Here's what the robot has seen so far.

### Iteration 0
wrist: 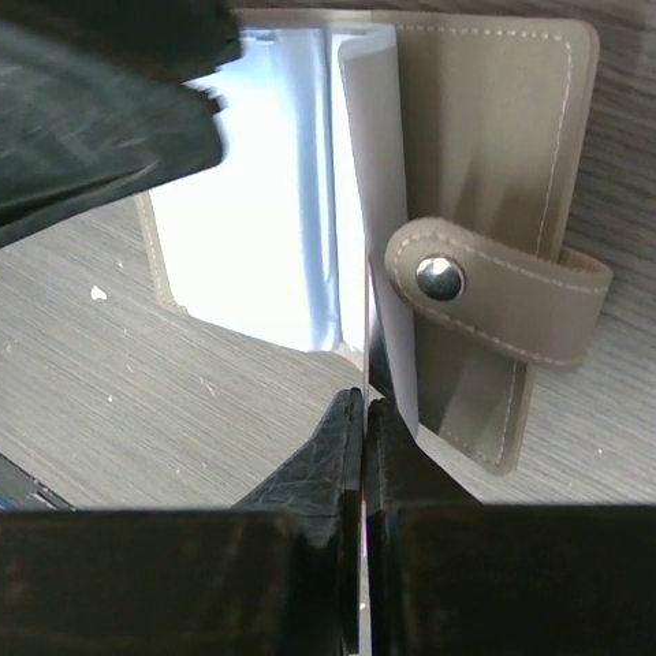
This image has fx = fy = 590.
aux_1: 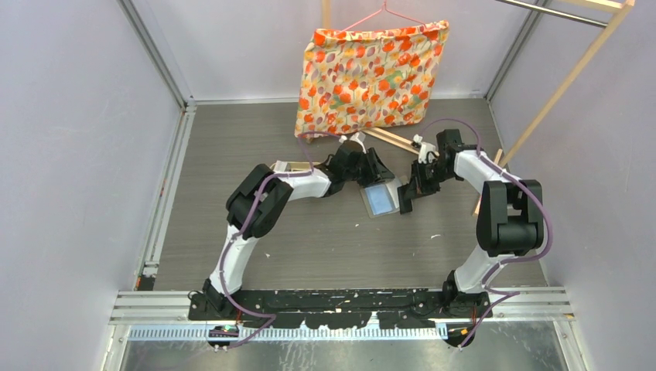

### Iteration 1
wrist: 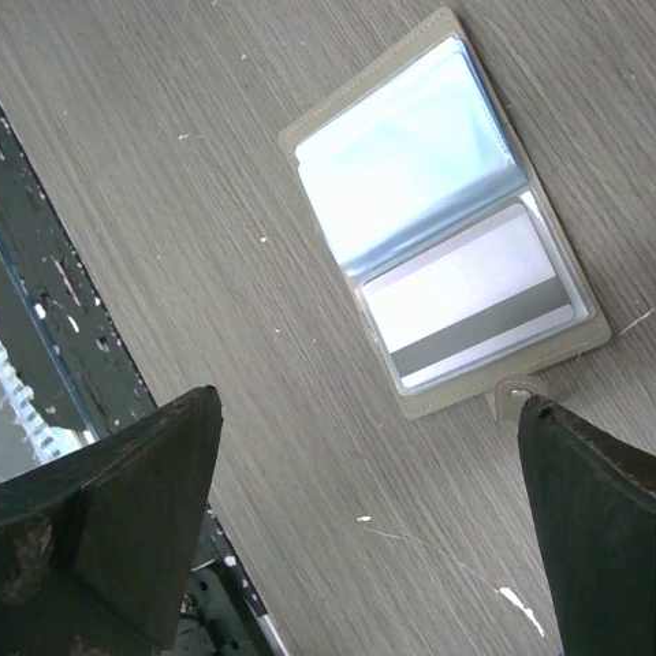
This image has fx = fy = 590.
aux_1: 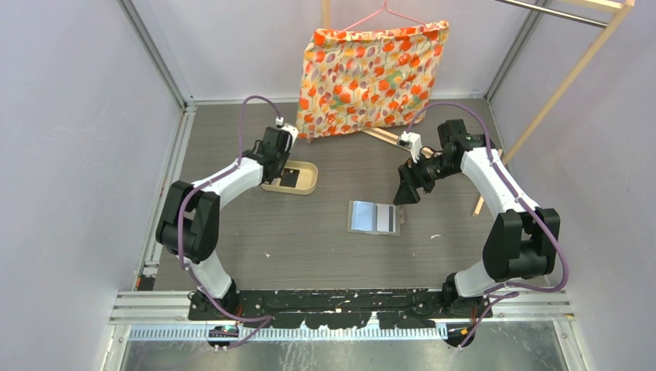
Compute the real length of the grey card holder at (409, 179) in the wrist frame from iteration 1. approximately 16.5 centimetres
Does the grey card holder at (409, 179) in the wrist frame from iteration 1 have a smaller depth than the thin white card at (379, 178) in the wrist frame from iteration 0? no
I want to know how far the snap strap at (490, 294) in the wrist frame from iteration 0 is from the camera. approximately 11.8 centimetres
